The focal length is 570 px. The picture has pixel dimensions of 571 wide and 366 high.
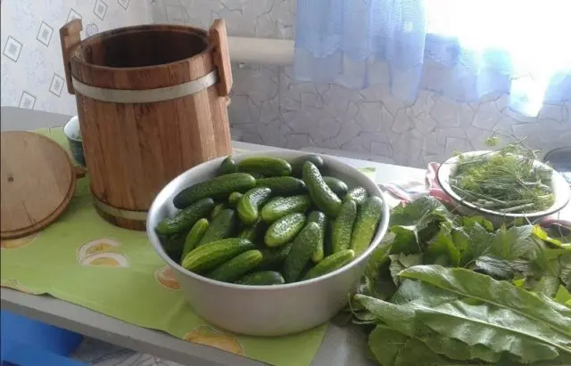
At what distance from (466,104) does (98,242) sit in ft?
3.00

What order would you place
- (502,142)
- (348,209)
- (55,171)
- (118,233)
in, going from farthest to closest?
1. (502,142)
2. (118,233)
3. (348,209)
4. (55,171)

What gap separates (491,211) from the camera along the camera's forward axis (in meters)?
0.65

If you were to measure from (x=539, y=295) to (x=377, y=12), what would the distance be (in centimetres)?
81

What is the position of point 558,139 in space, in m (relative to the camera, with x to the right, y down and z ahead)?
(0.60, -0.10, 1.24)

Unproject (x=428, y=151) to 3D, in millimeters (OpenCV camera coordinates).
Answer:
(347, -76, 1374)

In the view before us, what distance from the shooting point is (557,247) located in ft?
1.97

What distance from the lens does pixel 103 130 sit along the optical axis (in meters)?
0.64

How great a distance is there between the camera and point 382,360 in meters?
0.51

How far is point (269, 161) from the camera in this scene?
2.18 feet

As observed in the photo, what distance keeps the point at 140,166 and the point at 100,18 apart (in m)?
0.67

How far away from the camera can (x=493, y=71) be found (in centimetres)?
118

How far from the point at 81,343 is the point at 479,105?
0.97 meters

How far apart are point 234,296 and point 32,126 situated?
0.72 feet

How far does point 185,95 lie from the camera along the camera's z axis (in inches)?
24.8

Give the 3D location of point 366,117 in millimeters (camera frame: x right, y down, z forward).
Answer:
(198, -160, 1392)

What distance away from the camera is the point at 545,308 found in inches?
19.9

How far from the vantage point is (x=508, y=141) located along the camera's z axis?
4.21 feet

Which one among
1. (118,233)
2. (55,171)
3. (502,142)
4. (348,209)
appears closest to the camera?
(55,171)

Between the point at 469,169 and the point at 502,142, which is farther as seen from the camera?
the point at 502,142

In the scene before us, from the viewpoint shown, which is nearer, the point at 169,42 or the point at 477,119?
the point at 169,42

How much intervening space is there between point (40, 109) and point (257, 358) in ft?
1.36

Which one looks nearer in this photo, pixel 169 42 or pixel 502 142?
pixel 169 42
